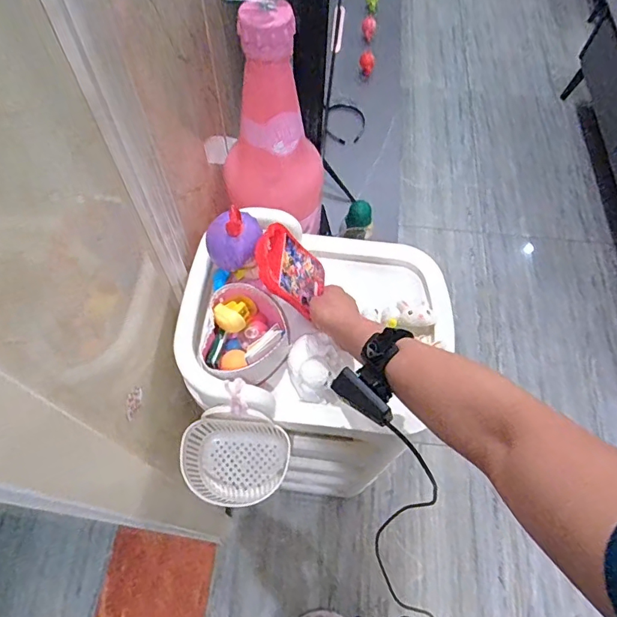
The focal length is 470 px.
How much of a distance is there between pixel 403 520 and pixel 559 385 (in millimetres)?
670

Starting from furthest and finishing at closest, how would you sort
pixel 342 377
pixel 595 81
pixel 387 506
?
pixel 595 81 > pixel 387 506 > pixel 342 377

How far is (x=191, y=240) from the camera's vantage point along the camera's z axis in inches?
27.65

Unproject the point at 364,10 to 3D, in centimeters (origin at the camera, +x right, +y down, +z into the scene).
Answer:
(20.0, -107.2, 169.3)

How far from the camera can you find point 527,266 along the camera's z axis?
1729mm

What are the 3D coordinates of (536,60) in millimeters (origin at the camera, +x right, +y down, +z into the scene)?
(1166, -1268, 2411)

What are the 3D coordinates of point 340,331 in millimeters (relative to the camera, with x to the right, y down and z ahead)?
(37, 26, 545)

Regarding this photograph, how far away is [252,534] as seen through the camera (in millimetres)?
1245

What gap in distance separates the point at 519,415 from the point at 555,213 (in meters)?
1.755

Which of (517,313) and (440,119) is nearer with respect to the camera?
(517,313)

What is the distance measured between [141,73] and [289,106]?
26.2 cm

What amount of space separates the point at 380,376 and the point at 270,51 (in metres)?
0.428

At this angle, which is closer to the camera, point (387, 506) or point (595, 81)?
point (387, 506)

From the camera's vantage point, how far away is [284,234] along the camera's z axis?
0.618 meters

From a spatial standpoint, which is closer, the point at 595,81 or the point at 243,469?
the point at 243,469

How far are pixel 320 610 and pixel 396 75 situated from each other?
1.653 meters

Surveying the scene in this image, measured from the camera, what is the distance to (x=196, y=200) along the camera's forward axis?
720 mm

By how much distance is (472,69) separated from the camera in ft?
7.581

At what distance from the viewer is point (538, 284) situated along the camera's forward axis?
5.601 feet

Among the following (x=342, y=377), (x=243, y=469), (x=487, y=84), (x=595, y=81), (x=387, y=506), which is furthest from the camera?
(x=487, y=84)

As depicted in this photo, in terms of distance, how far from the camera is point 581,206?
1.880 m

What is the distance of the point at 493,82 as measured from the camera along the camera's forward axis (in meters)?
2.258

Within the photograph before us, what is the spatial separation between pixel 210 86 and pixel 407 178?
131.7 centimetres
